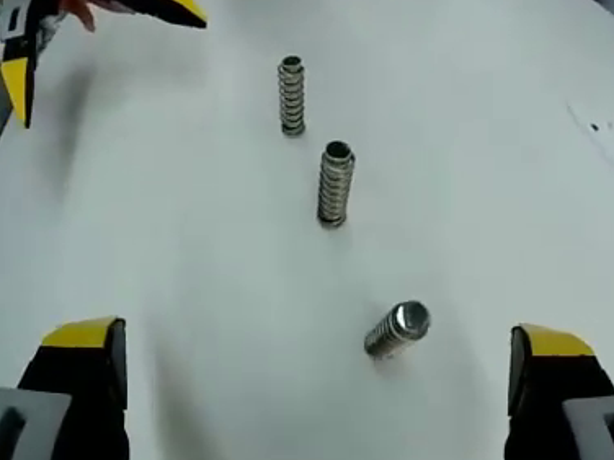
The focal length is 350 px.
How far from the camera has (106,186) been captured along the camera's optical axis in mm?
206

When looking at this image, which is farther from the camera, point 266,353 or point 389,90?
point 389,90

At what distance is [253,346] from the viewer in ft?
0.528

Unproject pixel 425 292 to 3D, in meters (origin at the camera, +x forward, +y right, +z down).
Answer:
(0.175, 0.062, 0.035)

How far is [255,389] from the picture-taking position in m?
0.150

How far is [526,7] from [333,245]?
540 mm

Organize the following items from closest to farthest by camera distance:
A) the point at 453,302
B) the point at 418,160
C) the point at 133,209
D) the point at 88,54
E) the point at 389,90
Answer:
the point at 453,302 → the point at 133,209 → the point at 418,160 → the point at 389,90 → the point at 88,54

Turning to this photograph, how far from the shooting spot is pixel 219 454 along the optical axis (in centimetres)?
13.3

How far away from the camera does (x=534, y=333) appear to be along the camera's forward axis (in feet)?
0.294

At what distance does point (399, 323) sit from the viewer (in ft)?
0.376

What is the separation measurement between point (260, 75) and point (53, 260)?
213 mm

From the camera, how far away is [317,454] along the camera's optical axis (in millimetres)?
135

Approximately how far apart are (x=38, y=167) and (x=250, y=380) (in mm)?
231

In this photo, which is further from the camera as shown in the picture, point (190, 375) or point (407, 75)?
point (407, 75)

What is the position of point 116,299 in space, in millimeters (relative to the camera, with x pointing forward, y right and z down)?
(169, -104, 42)

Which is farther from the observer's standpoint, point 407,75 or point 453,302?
point 407,75

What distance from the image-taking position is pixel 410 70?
0.273 metres

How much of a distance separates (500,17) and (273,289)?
462mm

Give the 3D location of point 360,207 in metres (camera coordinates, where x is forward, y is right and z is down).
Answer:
(0.201, 0.031, -0.013)

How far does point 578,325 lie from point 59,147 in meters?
0.393

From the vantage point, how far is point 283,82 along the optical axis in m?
0.193

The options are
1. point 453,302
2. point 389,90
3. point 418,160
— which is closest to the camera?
point 453,302

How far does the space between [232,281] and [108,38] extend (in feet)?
1.124
